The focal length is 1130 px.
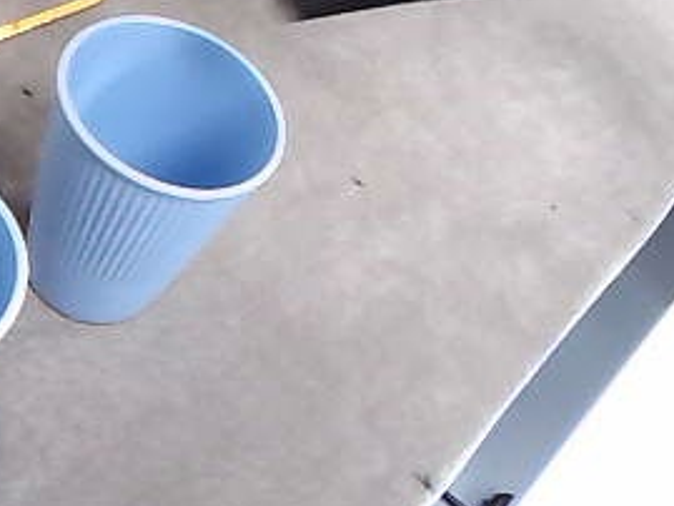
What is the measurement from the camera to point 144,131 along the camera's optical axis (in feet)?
1.480

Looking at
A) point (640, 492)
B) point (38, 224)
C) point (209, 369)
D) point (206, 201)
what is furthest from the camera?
point (640, 492)

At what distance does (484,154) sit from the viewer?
0.637 meters

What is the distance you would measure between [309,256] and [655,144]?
0.289m

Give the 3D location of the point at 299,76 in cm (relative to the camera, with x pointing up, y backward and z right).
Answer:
(9.5, -60.8, -2.0)

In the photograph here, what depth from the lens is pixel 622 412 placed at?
0.559 m

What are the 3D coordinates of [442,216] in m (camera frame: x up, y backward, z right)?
(0.019, -0.591, 0.055)

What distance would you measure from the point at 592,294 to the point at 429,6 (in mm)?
213

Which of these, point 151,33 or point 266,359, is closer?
point 151,33

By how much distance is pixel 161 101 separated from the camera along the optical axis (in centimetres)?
44.3

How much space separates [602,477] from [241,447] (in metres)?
0.177

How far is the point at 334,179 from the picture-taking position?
1.881ft

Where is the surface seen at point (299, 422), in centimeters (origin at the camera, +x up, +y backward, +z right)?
(-7.1, -48.1, -1.6)

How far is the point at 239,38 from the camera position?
1.984ft

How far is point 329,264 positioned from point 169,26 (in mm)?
158

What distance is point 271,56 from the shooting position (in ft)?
1.997

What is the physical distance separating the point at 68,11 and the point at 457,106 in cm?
22.3

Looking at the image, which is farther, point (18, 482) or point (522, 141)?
point (522, 141)

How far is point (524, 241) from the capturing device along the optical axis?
1.995 feet

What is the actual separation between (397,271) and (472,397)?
7.2 centimetres

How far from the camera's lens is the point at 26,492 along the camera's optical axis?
0.415m

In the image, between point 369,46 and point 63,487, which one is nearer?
point 63,487

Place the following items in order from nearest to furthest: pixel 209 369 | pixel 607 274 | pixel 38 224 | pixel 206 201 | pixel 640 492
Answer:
pixel 206 201 → pixel 38 224 → pixel 209 369 → pixel 640 492 → pixel 607 274
